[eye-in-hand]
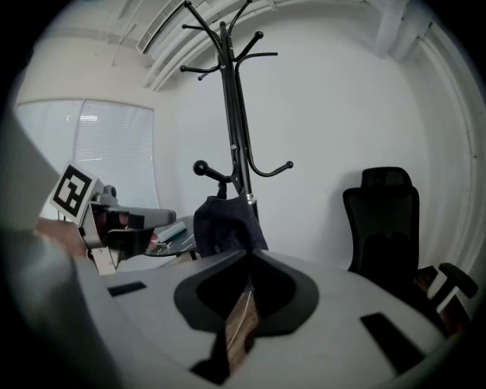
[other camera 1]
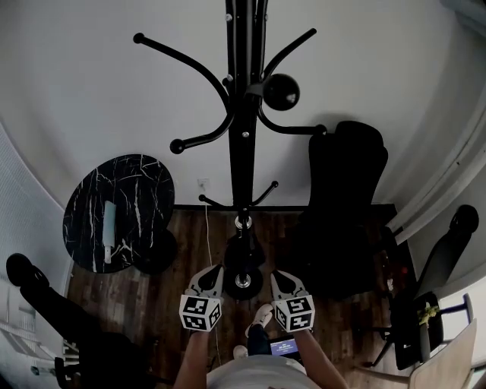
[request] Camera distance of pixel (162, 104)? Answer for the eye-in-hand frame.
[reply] around 134.2 cm
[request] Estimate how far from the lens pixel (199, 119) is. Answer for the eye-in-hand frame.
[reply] around 114.7 cm
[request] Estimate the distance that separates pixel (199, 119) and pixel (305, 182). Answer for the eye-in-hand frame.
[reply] around 129.6 cm
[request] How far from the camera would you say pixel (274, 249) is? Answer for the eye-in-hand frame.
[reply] around 92.5 cm
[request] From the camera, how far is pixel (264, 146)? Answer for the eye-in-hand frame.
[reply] around 84.5 cm
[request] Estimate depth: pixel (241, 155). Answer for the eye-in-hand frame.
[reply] around 24.7 cm
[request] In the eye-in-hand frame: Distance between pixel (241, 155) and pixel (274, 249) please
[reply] around 93.0 cm
